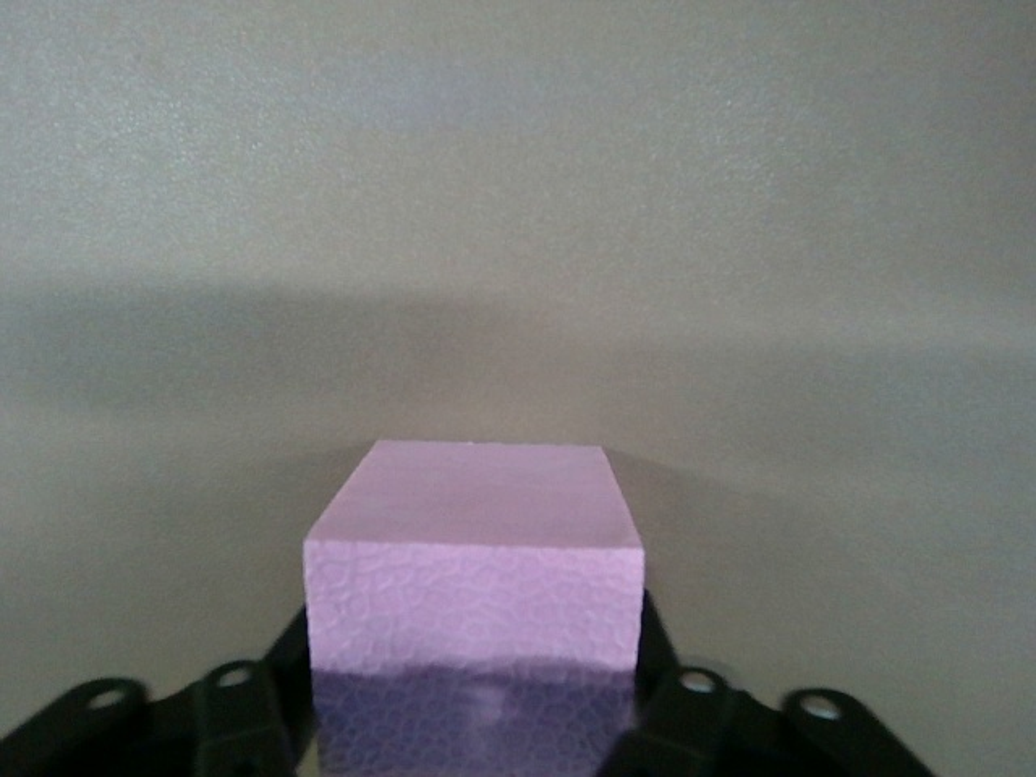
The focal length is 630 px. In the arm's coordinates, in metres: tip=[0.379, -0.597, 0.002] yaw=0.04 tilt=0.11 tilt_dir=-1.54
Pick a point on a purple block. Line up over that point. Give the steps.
Purple block: pixel (473, 573)
Where the gripper would land: (483, 632)
Offset right in the picture ≈ 0.003 m
Offset up in the picture ≈ 0.040 m
Picture right, in the arm's axes = (cos(yaw), sin(yaw)) = (cos(0.04), sin(0.04)) = (0.999, 0.040)
Picture up, in the arm's axes = (-sin(yaw), cos(yaw)) = (-0.040, 0.999)
Move = offset right × picture right + offset up × picture up = 0.003 × (0.999, 0.040) + 0.040 × (-0.040, 0.999) = (0.001, 0.040) m
New position = tip + move = (0.379, -0.597) + (0.001, 0.040) = (0.380, -0.557) m
Length of the move = √(0.001² + 0.040²) = 0.040 m
Lined up already (within 0.02 m)? 0.040 ≥ 0.02, so no
